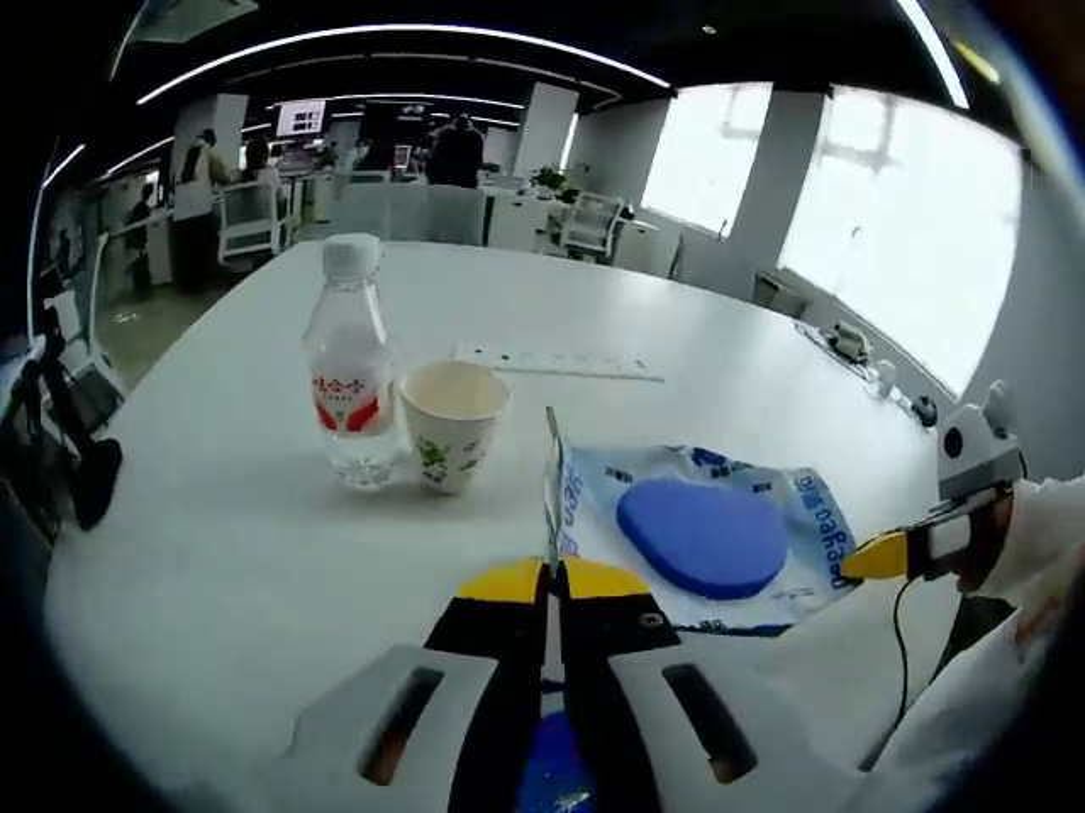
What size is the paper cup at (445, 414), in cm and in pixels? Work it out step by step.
Physical size ≈ 8.6 cm
Opposite edges: (422, 473), (466, 363)
Size in the image = √((466 - 422)² + (473 - 363)²) = 118 px
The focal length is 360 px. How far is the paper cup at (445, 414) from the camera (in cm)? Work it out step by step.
Depth = focal length × physical size / size in the image = 360 × 8.6 / 118 = 26.2 cm
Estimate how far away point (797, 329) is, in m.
1.143
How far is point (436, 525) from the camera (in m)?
0.232
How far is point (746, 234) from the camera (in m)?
2.500
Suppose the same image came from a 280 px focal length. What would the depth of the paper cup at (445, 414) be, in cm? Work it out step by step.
Depth = focal length × physical size / size in the image = 280 × 8.6 / 118 = 20.4 cm
